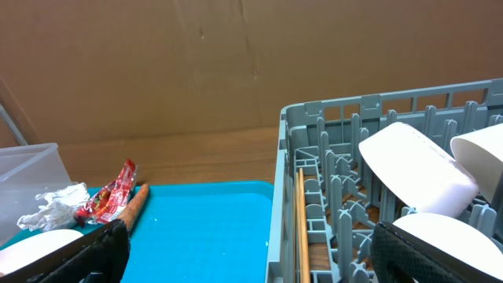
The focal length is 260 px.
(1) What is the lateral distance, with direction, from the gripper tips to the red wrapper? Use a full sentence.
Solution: The sideways correction needed to align the end effector with the red wrapper is 24.4 centimeters to the left.
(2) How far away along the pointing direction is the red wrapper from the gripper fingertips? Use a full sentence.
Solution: The forward distance from the fingertips along the gripper's pointing direction to the red wrapper is 26.4 centimeters.
